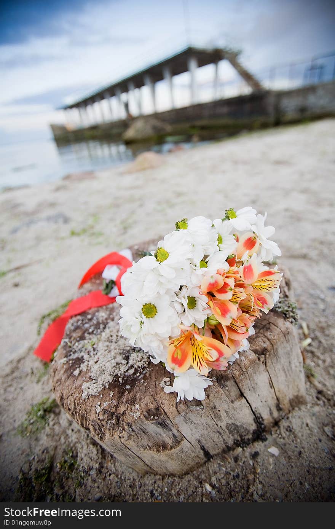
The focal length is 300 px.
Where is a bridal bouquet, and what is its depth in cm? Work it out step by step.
Pixel: (200, 295)
Endpoints: (162, 384), (254, 209)
Span in pixels = sqrt((254 - 162)**2 + (384 - 209)**2) = 198 px
Actual span ~ 22.0 cm
Depth = focal length * actual span / span in pixels = 300 * 22.0 / 198 = 33.3 cm
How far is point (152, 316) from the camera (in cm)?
32.5
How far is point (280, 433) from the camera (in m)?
0.490
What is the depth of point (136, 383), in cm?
39.9
